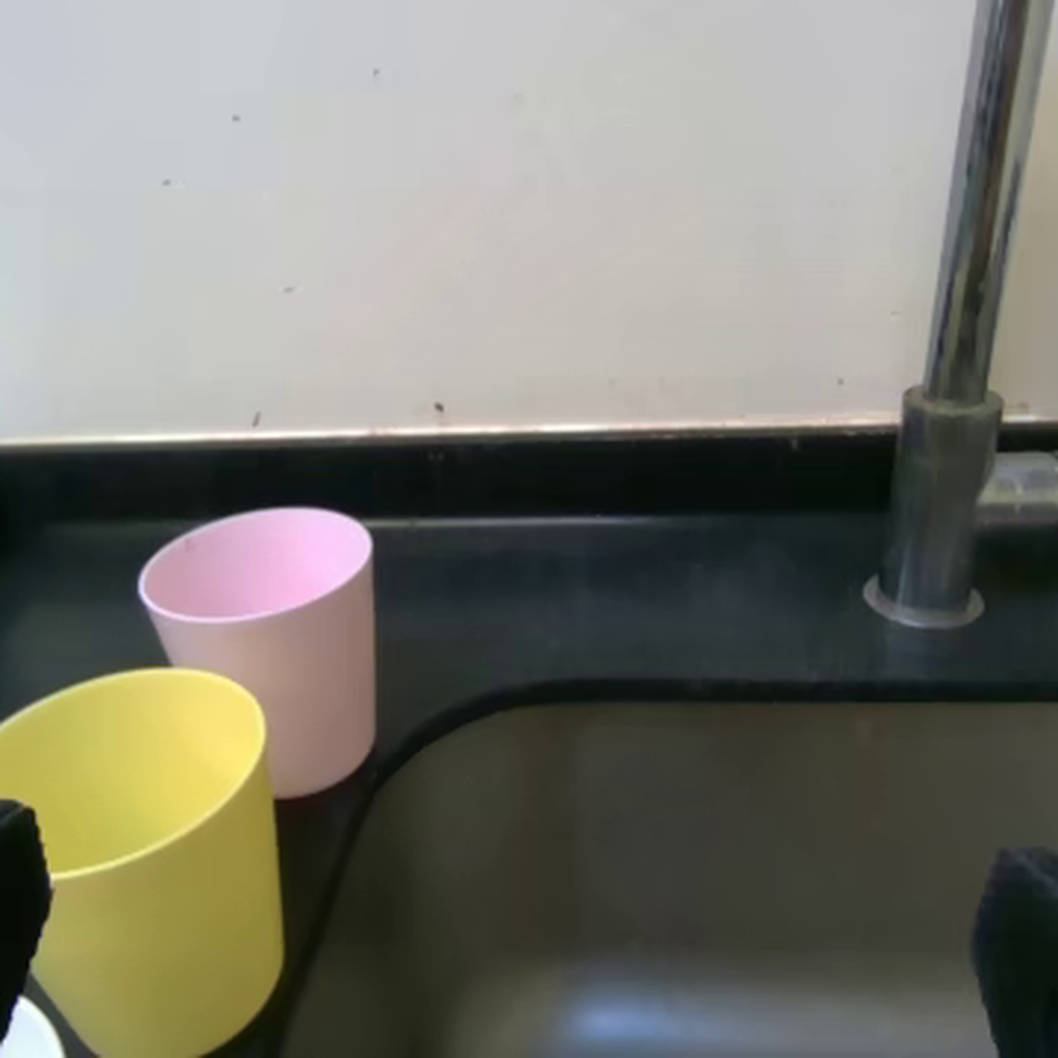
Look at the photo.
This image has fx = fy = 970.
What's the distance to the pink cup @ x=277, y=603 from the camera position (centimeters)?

34.2cm.

